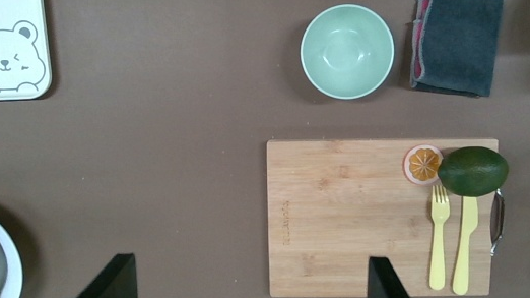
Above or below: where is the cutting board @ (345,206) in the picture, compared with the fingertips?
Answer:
Above.
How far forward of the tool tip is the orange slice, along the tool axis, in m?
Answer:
Roughly 0.388 m.
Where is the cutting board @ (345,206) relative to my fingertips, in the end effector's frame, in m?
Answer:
Right by 0.108 m; down by 0.110 m; forward by 0.398 m.
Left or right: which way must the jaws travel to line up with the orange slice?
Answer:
Right.
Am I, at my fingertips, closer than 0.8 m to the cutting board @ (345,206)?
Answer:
Yes.
